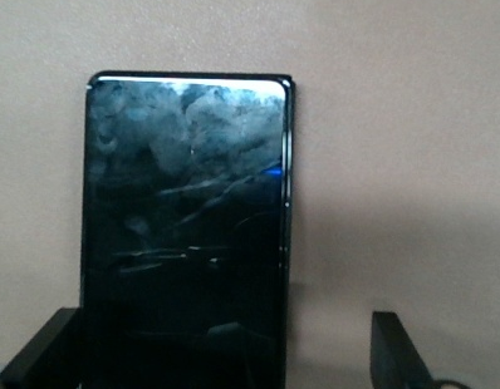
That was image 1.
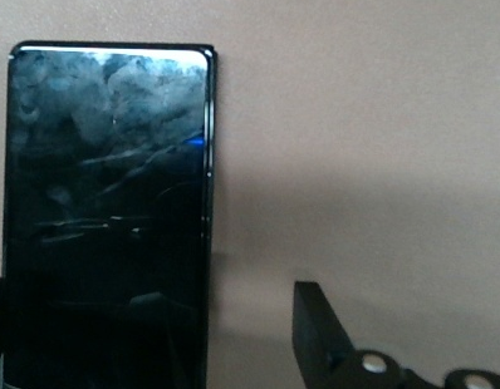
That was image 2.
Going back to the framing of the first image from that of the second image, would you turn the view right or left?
left
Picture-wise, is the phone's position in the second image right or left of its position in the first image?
left
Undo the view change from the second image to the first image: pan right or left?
right
